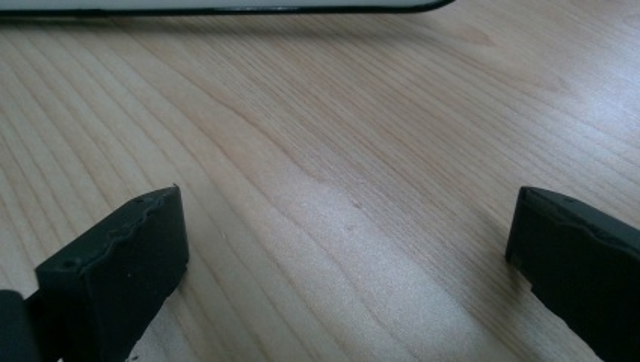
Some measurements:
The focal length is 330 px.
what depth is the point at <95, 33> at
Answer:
Close to 137 mm.
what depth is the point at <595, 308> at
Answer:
Close to 61 mm.
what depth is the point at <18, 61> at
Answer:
Close to 130 mm.
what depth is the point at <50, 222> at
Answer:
Close to 100 mm.
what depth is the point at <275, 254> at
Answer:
Close to 95 mm.
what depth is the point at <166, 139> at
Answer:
Close to 113 mm.
